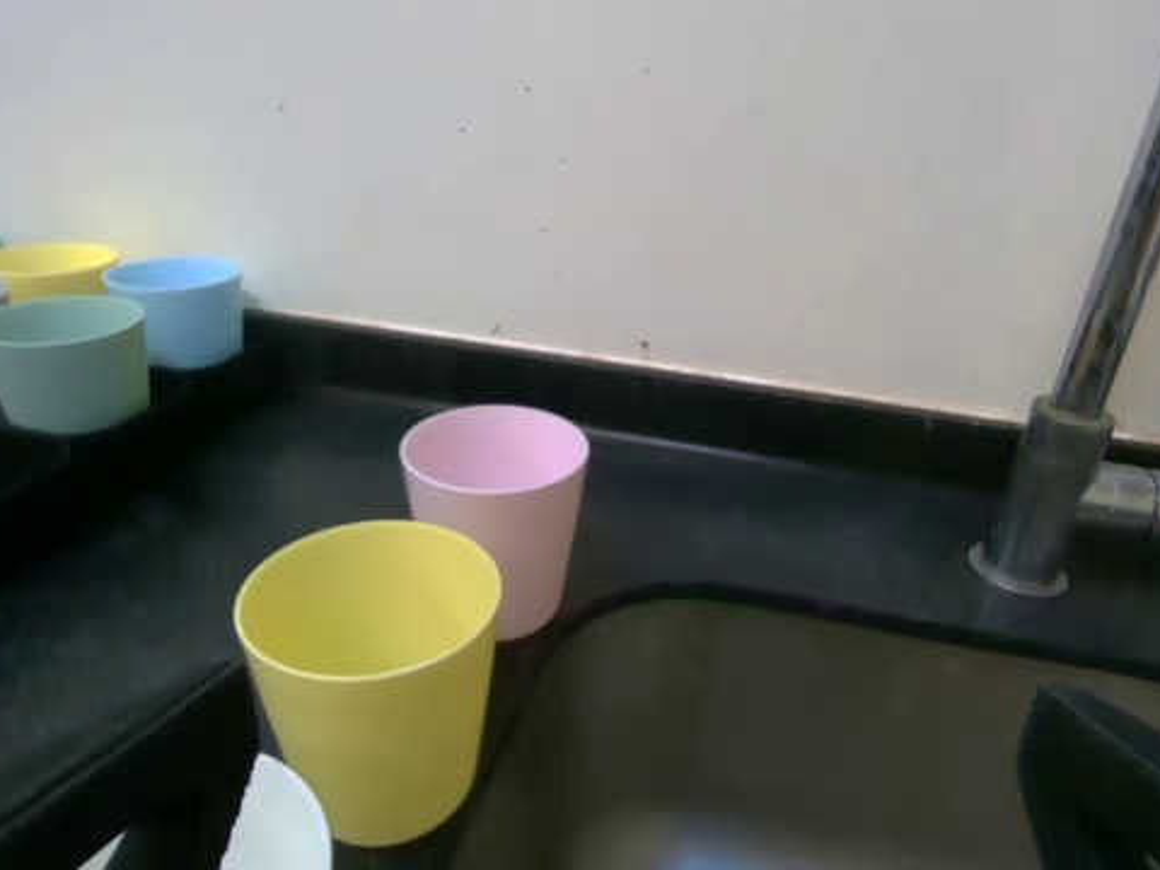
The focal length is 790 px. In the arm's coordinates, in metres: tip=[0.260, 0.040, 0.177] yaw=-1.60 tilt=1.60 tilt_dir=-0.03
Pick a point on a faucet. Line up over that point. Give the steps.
Faucet: pixel (1110, 363)
Going straight down, the gripper lands: below the picture
Error right in the picture ≈ 0.207 m
Error up in the picture ≈ 0.263 m
Picture right, in the arm's axes = (cos(yaw), sin(yaw)) = (cos(-1.60), sin(-1.60)) = (-0.029, -1.000)
Picture up, in the arm's axes = (-sin(yaw), cos(yaw)) = (1.000, -0.029)
Move = error right × picture right + error up × picture up = 0.207 × (-0.029, -1.000) + 0.263 × (1.000, -0.029) = (0.257, -0.215) m
Target = tip + move = (0.260, 0.040) + (0.257, -0.215) = (0.517, -0.175) m
Distance to move = √(0.257² + (-0.215)²) = 0.335 m
Already lined up (within 0.02 m)? 0.335 ≥ 0.02, so no
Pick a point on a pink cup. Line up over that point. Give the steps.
Pink cup: pixel (501, 513)
Going straight down, the gripper lands: below the picture
Error right in the picture ≈ -0.053 m
Error up in the picture ≈ 0.179 m
Picture right, in the arm's axes = (cos(yaw), sin(yaw)) = (cos(-1.60), sin(-1.60)) = (-0.029, -1.000)
Picture up, in the arm's axes = (-sin(yaw), cos(yaw)) = (1.000, -0.029)
Move = error right × picture right + error up × picture up = -0.053 × (-0.029, -1.000) + 0.179 × (1.000, -0.029) = (0.181, 0.048) m
Target = tip + move = (0.260, 0.040) + (0.181, 0.048) = (0.441, 0.088) m
Distance to move = √(0.181² + 0.048²) = 0.187 m
Already lined up (within 0.02 m)? 0.187 ≥ 0.02, so no
